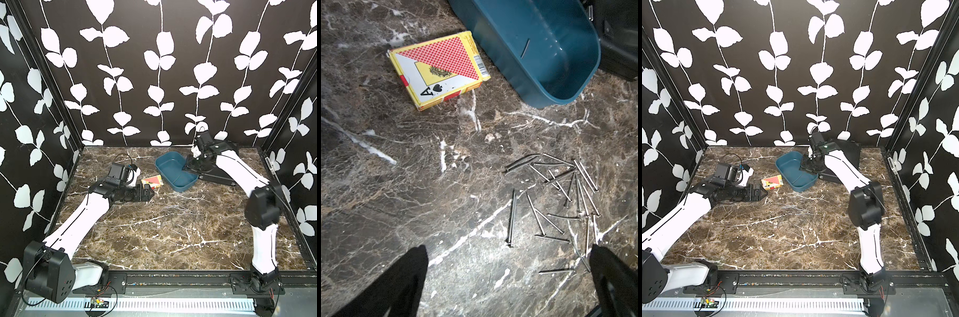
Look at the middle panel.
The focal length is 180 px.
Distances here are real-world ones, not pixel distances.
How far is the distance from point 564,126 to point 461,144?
7.73 inches

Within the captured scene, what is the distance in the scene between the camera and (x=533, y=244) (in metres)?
0.280

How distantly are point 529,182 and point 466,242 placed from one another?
0.125 meters

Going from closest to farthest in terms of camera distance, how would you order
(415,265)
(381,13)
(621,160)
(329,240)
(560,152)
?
1. (415,265)
2. (329,240)
3. (381,13)
4. (560,152)
5. (621,160)

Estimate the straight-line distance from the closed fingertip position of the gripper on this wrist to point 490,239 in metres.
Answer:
0.176

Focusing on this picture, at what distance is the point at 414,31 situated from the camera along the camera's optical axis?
0.801 ft

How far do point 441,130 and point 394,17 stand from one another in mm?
141

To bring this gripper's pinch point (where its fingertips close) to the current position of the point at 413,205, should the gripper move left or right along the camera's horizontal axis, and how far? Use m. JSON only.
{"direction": "left", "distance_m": 0.094}

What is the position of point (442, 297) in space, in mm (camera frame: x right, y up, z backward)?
(-44, -162, -238)

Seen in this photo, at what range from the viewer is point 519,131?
28.3cm

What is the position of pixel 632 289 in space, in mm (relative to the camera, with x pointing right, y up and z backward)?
(58, -47, -60)

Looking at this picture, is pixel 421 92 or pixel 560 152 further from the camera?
pixel 560 152

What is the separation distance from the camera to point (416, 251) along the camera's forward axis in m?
0.096

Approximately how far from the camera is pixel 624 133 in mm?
368

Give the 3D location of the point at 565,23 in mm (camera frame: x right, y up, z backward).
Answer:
(150, 222, -284)

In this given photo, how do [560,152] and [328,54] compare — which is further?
[560,152]

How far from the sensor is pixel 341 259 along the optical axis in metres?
0.213

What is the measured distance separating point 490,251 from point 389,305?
0.201 meters

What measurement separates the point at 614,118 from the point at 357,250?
0.493m

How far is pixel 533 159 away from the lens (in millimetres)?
287

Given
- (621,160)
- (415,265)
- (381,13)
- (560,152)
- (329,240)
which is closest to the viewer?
(415,265)

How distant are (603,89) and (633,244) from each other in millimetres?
338

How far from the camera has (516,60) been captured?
0.215 metres

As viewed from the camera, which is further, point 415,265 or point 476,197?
point 476,197

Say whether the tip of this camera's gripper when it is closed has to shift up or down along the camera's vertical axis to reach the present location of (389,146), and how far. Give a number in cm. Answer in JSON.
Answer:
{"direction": "up", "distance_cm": 6.2}

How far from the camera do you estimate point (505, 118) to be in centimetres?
27.8

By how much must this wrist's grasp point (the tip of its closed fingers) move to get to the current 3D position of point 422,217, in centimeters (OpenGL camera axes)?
(-8.4, -2.0, -14.1)
